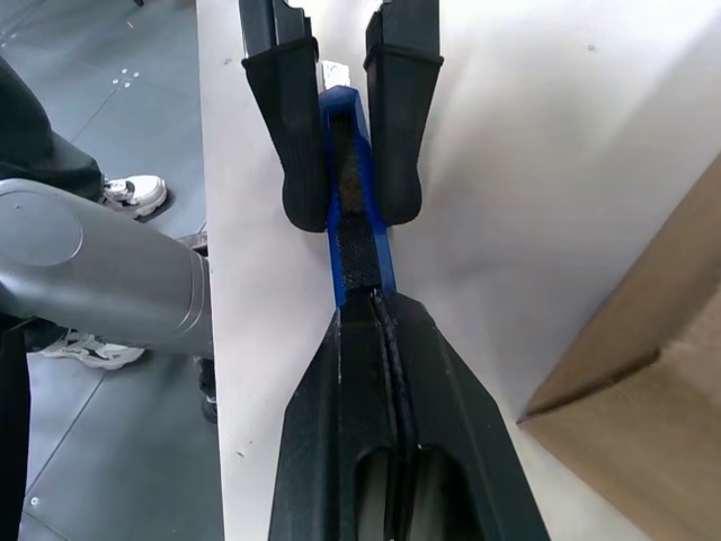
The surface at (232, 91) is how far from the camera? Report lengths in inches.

6.8 in

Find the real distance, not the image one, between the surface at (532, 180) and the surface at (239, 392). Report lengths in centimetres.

11.1 cm

